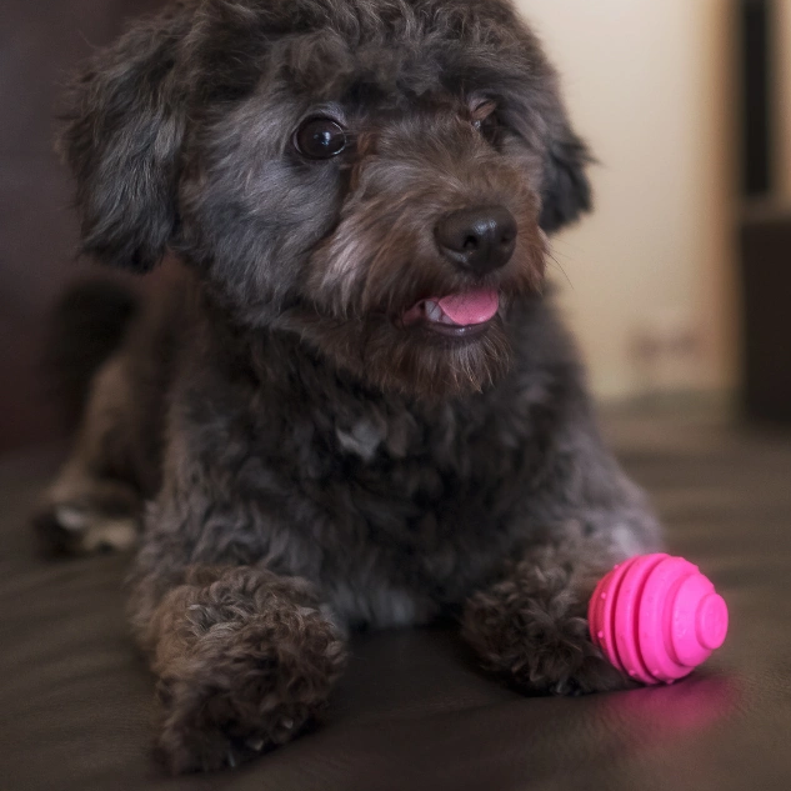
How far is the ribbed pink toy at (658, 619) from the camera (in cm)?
41.2
